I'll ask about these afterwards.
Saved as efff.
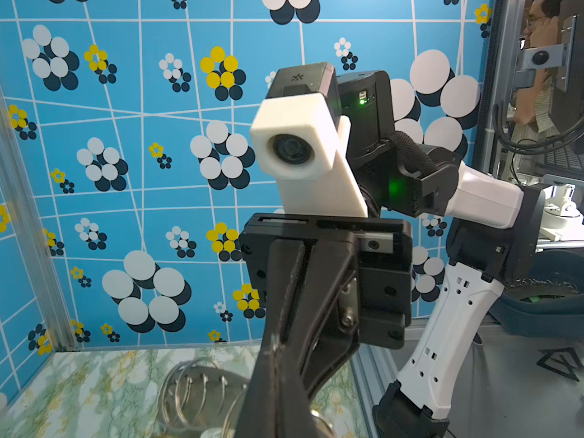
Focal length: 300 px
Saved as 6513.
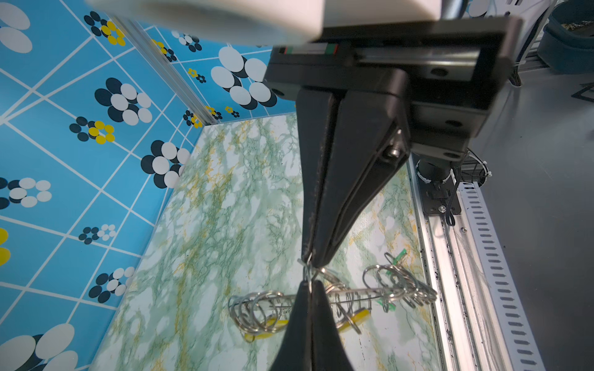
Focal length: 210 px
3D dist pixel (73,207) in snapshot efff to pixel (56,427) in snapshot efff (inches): 15.9
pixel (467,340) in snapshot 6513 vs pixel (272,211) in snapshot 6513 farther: pixel (272,211) in snapshot 6513
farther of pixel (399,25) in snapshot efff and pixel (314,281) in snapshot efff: pixel (399,25) in snapshot efff
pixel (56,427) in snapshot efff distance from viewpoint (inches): 22.8
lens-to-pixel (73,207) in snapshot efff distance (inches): 26.0
